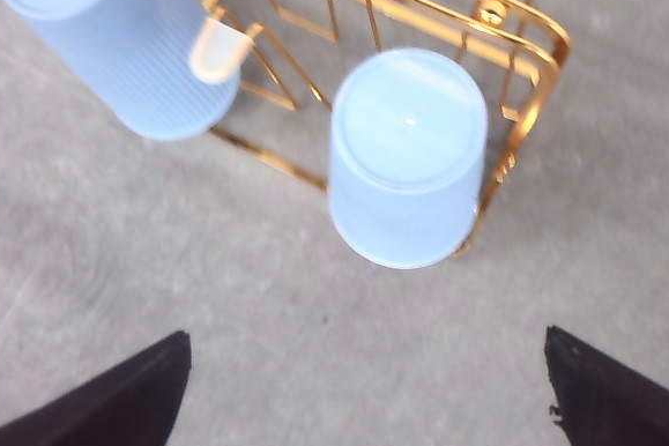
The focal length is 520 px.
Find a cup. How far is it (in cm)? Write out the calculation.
Pixel: (409, 119)
Edge pixels: (330, 149), (481, 167)
Size in the image = sqrt((481 - 330)^2 + (167 - 149)^2) = 152 px
Physical size: about 5.7 cm
Distance from the camera = focal length * physical size / size in the image = 520 * 5.7 / 152 = 19.5 cm
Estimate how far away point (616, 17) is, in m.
0.332
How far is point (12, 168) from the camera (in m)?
0.365
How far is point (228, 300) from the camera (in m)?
0.335
